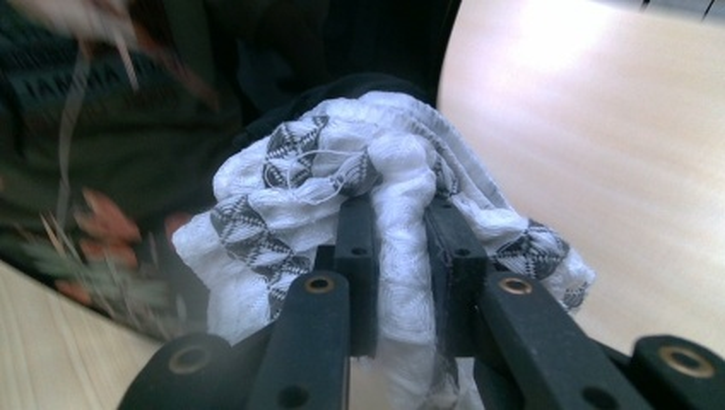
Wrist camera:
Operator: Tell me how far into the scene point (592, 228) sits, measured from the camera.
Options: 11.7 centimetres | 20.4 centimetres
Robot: 20.4 centimetres
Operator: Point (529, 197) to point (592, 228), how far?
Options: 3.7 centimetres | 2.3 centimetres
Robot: 3.7 centimetres
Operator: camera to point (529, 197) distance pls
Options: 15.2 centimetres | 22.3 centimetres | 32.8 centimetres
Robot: 22.3 centimetres
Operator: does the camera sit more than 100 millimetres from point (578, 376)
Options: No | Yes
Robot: No
